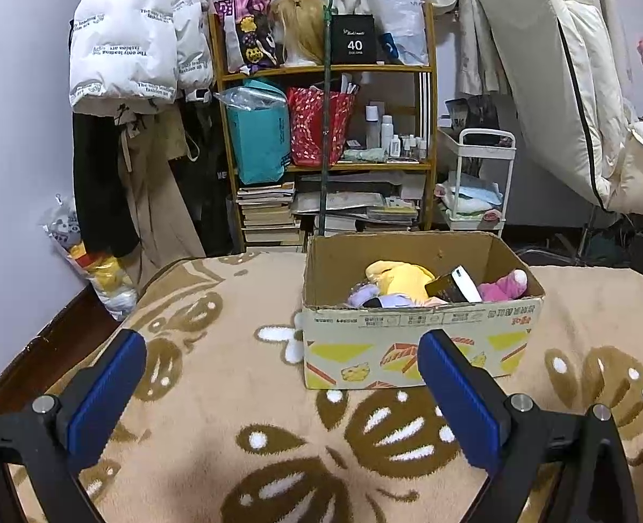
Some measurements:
the white jacket at pixel 137,16 camera distance:
535 mm
camera range to the pink plush at pixel 505,285:
316 mm
camera-to-beige patterned blanket at pixel 234,398 distance:
318 mm
estimated depth of the wooden shelf at pixel 363,166:
1034 mm
distance camera to the open cardboard box at pixel 411,341:
289 mm
